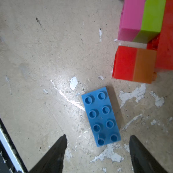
how far point (154, 13) from point (122, 113)
Report lengths in inches.
4.3 in
How far from the camera would you say point (122, 113) is (inches)?
5.1 in
The worktop at (27, 67) — depth (inches)?
5.9 in
Find the distance between the flat blue brick at (101, 116) and the worktop at (27, 67). Report lengths in inches.
4.9 in
Which is the far one, point (124, 10) or the flat blue brick at (101, 116)?
The flat blue brick at (101, 116)
is the camera less than 8 in away from point (154, 13)
Yes
